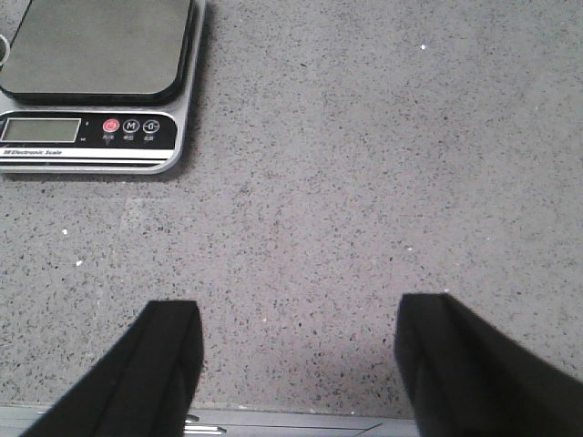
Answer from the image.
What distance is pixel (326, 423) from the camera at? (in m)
Around 0.253 m
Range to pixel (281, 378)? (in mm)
Around 264 mm
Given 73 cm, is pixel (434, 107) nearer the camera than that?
Yes
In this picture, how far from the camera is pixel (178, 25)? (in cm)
Around 36.2 cm
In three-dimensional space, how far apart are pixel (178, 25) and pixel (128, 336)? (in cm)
Around 32.5 cm
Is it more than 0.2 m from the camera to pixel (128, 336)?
No
